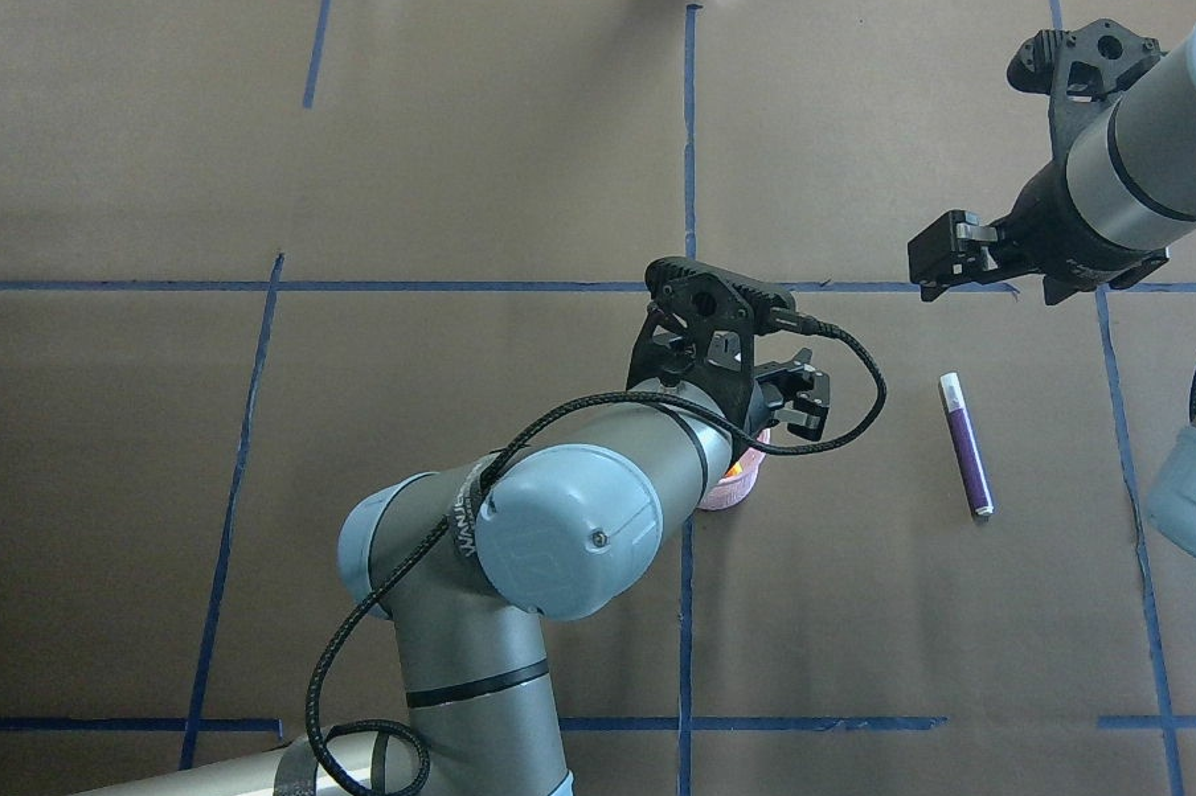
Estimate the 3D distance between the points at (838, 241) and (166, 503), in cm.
66.6
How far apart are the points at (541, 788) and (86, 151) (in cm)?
85.1
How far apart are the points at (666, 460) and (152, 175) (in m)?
0.77
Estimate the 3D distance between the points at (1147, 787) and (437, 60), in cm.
96.3
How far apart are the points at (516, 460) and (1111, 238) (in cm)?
32.0
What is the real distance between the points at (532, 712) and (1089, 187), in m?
0.39
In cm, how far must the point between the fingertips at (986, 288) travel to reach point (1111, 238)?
18.4
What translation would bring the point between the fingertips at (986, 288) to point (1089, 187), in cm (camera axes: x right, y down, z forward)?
-0.7, -2.8, -19.5
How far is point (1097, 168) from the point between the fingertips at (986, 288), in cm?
20.8
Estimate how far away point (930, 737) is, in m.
0.76
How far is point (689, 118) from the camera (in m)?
0.97
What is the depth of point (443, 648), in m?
0.47
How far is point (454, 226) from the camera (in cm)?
92.3
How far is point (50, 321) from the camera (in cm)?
87.9
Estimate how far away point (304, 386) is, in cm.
85.7
